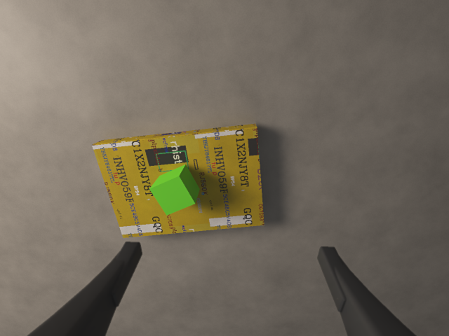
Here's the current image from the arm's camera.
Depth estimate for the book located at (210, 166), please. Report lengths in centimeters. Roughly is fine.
About 26cm.
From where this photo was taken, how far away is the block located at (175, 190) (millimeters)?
236mm.
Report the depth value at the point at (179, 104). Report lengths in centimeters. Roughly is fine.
The camera is 26cm from the point at (179, 104).
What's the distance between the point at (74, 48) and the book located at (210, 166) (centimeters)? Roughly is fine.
Around 18cm, point to point.
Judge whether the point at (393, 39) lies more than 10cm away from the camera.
Yep
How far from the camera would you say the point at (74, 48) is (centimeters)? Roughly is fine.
The depth is 25cm.
